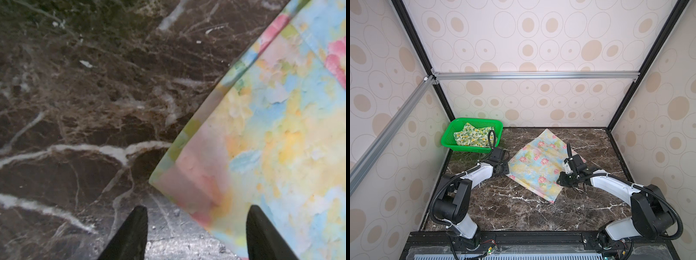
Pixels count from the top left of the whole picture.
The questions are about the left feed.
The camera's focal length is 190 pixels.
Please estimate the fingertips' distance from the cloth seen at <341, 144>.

11.6 cm

